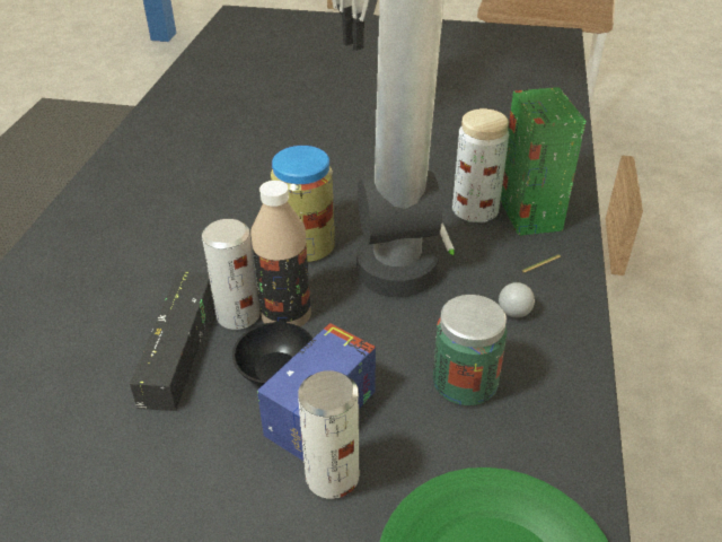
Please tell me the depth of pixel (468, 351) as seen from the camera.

29.8 in.

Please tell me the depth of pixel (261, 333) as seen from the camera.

34.2 in.

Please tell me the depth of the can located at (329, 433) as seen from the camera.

25.8 in.

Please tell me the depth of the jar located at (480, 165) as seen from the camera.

39.3 in.

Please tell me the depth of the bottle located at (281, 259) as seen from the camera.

32.7 in.

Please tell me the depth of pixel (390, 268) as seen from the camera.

37.0 in.

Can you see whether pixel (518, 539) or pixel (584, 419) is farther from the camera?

Pixel (584, 419).

